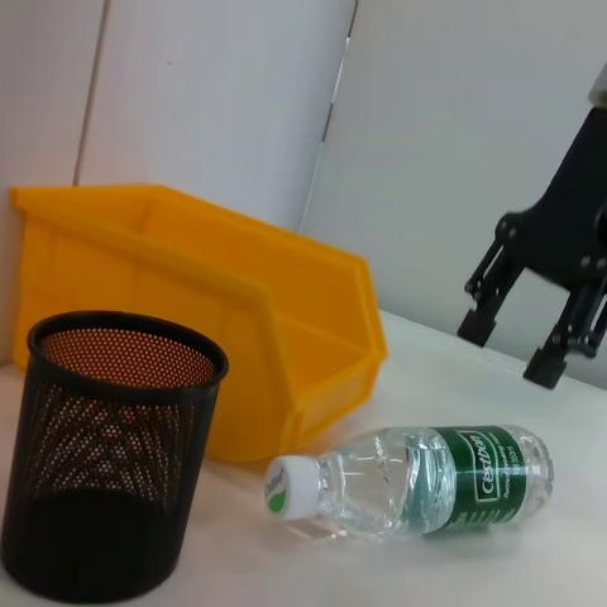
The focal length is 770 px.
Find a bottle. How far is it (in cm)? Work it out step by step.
Position in the image: (412, 479)
Edges: (406, 426), (411, 536)
Size in pixels = √((411 − 406)² + (536 − 426)²) = 110 px
Physical size ≈ 6.1 cm
Depth = focal length × physical size ÷ size in pixels = 770 × 6.1 ÷ 110 = 42.7 cm
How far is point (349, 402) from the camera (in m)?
0.524
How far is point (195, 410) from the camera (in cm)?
32.6
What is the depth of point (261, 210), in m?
0.807
